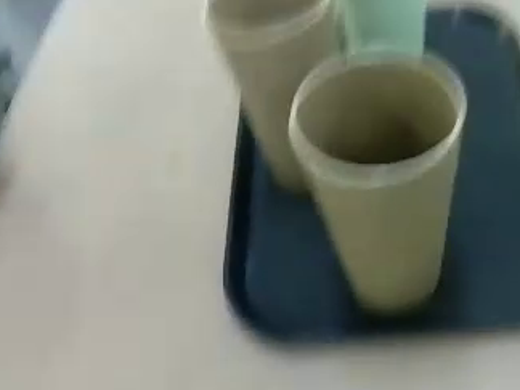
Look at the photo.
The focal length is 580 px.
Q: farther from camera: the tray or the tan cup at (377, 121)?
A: the tray
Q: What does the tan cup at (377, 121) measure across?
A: 76 millimeters
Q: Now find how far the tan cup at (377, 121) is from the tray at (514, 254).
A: 152 millimeters
